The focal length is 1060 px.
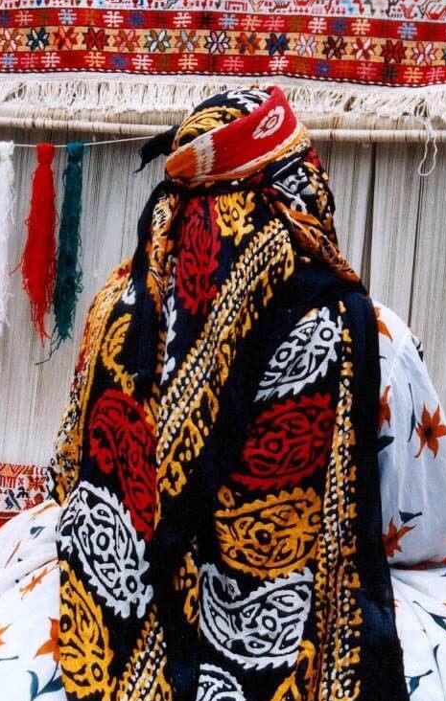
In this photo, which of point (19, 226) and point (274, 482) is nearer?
point (274, 482)

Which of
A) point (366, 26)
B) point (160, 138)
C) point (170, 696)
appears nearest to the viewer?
point (170, 696)

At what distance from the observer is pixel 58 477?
2.31 meters

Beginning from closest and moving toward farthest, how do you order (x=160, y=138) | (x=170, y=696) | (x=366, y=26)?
(x=170, y=696) < (x=160, y=138) < (x=366, y=26)

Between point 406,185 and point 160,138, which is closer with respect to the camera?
point 160,138

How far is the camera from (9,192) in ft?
10.4

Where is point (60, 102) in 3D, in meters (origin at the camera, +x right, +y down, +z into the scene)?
(-0.48, -0.73, 3.10)

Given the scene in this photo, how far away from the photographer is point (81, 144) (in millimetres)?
3136

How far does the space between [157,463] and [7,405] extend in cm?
148

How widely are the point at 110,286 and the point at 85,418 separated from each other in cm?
29

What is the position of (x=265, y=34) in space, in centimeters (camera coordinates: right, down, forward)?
(12, -90, 298)

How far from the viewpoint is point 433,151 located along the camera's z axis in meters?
2.97

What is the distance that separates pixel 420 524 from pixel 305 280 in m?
0.55

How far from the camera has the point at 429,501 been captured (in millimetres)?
2074

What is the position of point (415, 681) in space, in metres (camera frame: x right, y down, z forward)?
(0.34, 0.58, 1.89)

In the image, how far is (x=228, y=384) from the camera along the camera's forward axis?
73.0 inches

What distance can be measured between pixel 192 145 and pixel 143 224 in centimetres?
24

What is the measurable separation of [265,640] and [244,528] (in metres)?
0.20

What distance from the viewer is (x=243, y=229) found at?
189 centimetres

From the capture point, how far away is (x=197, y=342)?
1884 mm

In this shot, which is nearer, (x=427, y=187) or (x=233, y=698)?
(x=233, y=698)

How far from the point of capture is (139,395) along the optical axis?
77.4 inches

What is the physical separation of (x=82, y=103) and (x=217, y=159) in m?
1.28
